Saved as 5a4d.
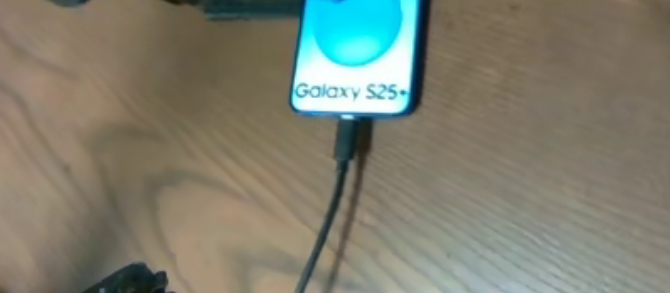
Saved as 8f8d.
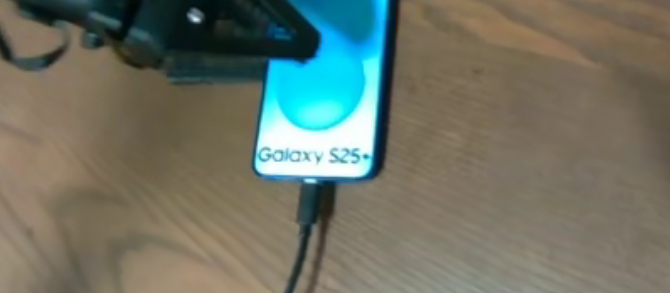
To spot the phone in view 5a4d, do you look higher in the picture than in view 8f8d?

yes

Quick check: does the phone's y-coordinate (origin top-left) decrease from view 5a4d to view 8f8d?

no

